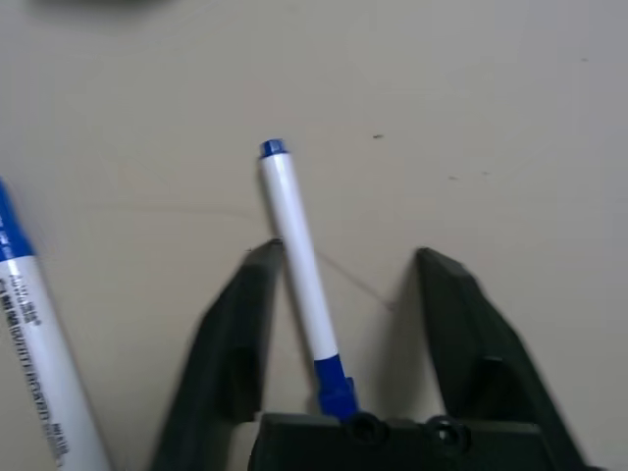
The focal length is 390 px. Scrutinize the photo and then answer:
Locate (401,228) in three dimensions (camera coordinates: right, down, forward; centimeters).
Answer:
(3.0, -0.4, 12.9)

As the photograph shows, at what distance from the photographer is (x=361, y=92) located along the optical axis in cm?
12.9

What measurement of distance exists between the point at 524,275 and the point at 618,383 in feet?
0.15

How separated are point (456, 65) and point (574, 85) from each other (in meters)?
0.04

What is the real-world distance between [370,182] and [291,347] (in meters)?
0.06

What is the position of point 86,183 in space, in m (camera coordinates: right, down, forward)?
(-0.081, -0.020, 0.139)

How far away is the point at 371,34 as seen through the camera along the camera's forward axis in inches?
5.01

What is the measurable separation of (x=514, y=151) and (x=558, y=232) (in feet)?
0.10

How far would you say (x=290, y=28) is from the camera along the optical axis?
0.425ft

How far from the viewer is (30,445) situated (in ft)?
0.48

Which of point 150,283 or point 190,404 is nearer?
point 190,404

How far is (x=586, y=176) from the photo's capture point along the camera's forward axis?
0.12 metres

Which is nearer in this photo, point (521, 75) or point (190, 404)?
point (190, 404)

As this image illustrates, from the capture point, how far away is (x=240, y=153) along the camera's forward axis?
13.3cm

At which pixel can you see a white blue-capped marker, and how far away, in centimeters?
[299,266], 12.6 centimeters

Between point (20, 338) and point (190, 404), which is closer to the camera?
point (190, 404)

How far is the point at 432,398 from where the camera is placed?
131mm

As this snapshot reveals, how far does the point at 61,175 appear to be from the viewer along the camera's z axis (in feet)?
0.46
